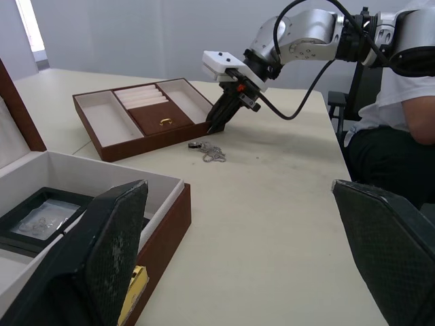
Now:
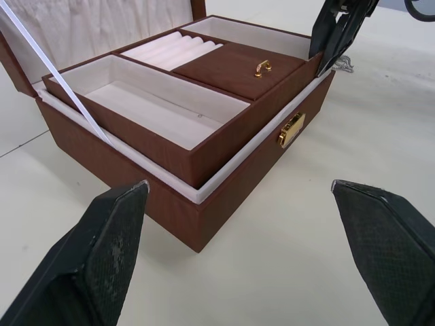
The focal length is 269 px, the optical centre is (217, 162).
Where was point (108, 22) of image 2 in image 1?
out of view
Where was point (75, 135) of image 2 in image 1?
out of view
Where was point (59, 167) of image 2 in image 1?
out of view
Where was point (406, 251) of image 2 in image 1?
on the gripper
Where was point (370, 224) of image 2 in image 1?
on the gripper
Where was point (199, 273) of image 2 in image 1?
out of view
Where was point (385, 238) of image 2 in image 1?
on the gripper
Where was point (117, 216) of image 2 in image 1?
on the gripper
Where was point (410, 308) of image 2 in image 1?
on the gripper
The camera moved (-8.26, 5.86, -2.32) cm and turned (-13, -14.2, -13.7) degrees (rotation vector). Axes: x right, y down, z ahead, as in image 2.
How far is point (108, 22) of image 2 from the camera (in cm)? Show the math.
Same point in image 1: out of view, so can't triangulate
Depth by eye ~ 25.4 cm
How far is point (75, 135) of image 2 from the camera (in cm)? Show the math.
Same point in image 1: out of view, so can't triangulate
Depth by eye ~ 20.1 cm
